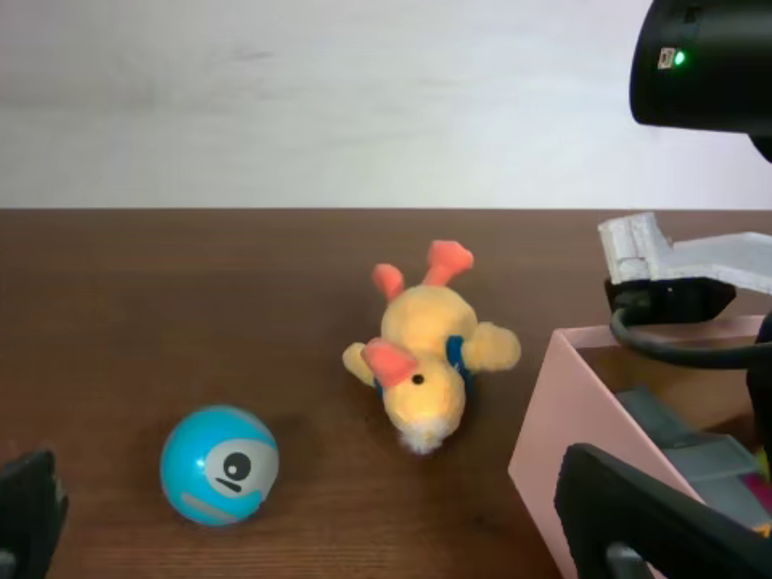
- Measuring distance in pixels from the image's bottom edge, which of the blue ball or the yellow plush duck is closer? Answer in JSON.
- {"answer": "the blue ball"}
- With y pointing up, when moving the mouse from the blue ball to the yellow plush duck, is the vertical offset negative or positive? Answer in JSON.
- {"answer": "positive"}
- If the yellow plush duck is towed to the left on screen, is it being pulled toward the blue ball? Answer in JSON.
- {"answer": "yes"}
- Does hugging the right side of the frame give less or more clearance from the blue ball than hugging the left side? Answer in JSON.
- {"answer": "more"}
